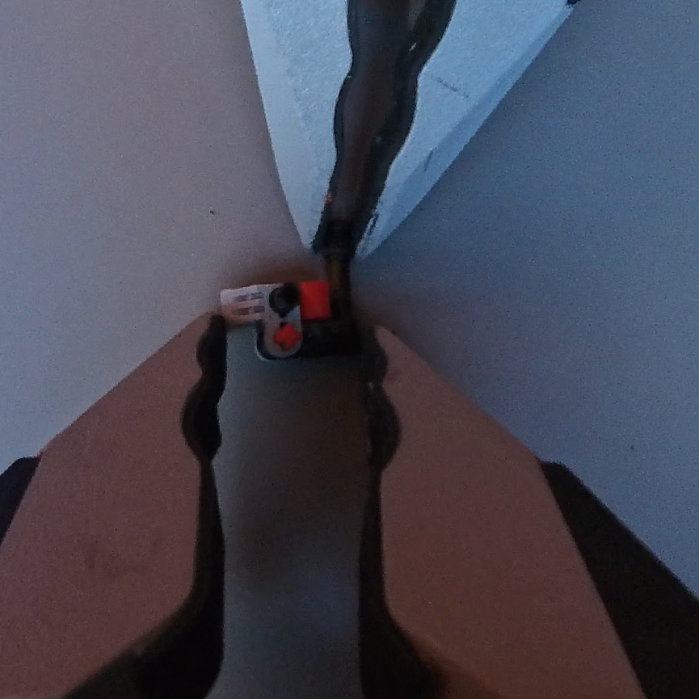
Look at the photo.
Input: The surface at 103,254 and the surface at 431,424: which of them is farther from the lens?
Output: The surface at 103,254
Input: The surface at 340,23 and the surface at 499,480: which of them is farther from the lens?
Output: The surface at 340,23
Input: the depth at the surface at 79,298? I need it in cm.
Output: Roughly 15.1 cm
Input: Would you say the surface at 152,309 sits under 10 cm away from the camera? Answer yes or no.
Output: No
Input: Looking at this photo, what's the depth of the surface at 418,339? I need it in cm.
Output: Roughly 15.9 cm
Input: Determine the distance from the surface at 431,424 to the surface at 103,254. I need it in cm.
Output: Roughly 9.5 cm
